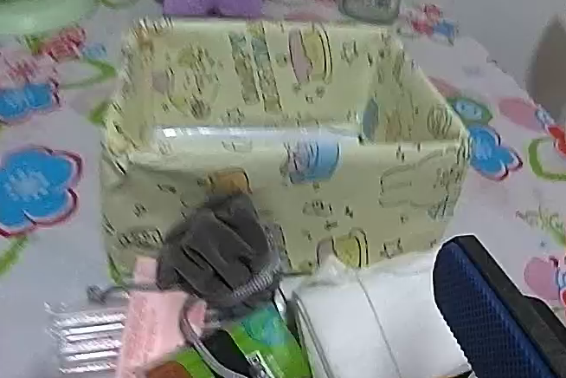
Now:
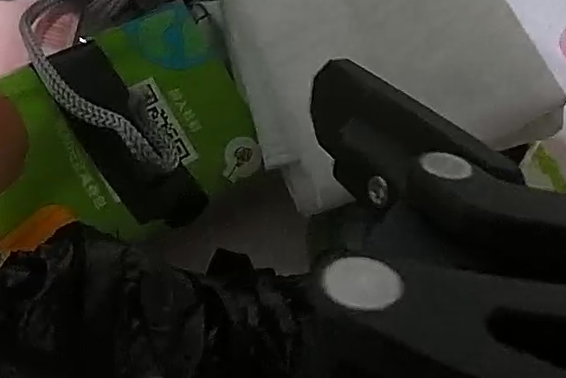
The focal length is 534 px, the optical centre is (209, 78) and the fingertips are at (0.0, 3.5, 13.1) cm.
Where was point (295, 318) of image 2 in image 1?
out of view
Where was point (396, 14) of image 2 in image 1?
[390, 310]
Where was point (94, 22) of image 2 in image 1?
[219, 311]
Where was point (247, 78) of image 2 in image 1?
[309, 348]
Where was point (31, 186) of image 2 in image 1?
out of view
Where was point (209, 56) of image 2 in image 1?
[288, 335]
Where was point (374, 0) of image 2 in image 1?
[379, 301]
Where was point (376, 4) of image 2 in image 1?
[380, 304]
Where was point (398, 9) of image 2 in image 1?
[392, 308]
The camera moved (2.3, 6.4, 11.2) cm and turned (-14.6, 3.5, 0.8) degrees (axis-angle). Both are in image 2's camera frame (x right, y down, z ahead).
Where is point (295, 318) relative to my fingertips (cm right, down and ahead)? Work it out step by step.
Match in image 1: out of view, so can't triangulate
Depth by eye ≈ 8.5 cm
Right of the camera ≈ 1.5 cm
Down from the camera ≈ 4.1 cm
From the fingertips = (right, down, depth) − fingertips = (1.5, 4.1, 8.5) − (0.0, 3.5, 13.1) = (1.5, 0.6, -4.6) cm
Between the fingers? maybe
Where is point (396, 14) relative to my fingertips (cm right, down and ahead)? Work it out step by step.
Match in image 1: (390, 310)
Lens distortion: too large to triangulate
Depth by eye ≈ 13.6 cm
Right of the camera ≈ 5.0 cm
Down from the camera ≈ -1.7 cm
From the fingertips = (right, down, depth) − fingertips = (5.0, -1.7, 13.6) − (0.0, 3.5, 13.1) = (5.0, -5.2, 0.5) cm
Between the fingers? no
